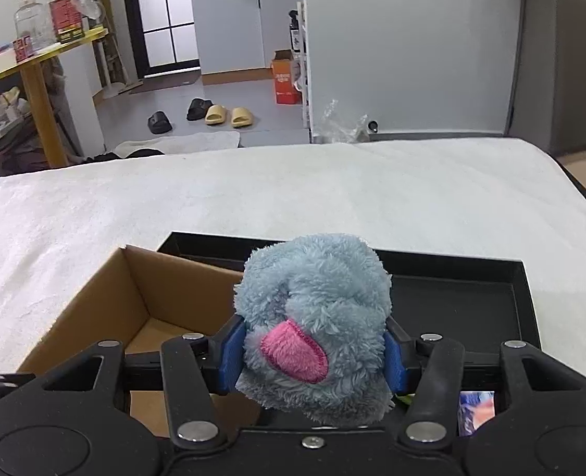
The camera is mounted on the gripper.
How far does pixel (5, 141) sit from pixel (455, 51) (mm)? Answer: 1718 mm
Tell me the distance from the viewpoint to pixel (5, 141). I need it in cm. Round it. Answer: 107 cm
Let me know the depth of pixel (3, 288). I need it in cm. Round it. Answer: 43 cm
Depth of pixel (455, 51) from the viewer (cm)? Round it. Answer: 130 cm
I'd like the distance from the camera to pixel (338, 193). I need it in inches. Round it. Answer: 21 in
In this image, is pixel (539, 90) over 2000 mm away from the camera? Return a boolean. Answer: false
